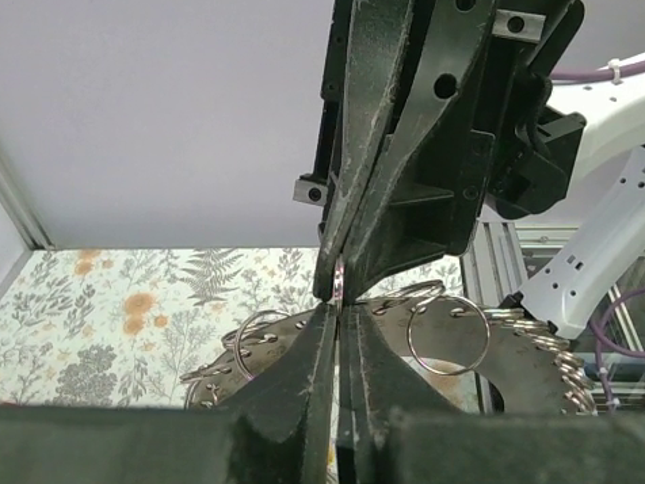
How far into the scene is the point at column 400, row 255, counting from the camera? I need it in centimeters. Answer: 18.5 centimeters.
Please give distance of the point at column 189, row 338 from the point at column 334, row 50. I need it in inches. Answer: 23.6 inches.
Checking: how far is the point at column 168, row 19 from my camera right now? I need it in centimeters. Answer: 67.7 centimeters.
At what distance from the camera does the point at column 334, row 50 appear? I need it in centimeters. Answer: 20.5 centimeters.
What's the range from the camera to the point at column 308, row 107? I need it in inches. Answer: 29.2 inches.
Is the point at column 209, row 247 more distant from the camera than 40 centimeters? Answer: Yes.
